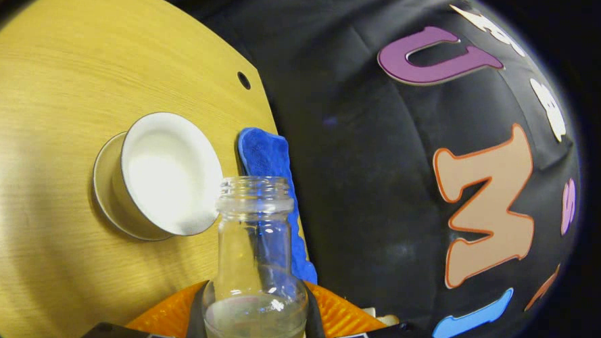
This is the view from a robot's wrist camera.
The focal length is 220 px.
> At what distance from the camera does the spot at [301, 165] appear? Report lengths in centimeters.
Close to 54.6 centimeters.
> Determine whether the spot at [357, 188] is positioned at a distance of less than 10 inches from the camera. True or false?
false
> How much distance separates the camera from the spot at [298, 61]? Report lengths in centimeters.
Roughly 55.7 centimeters from the viewpoint.
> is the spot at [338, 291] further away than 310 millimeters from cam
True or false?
true
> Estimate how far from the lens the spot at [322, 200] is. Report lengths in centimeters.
I'd say 51.5 centimeters.
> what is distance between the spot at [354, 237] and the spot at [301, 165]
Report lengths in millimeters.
Just about 236 millimeters.
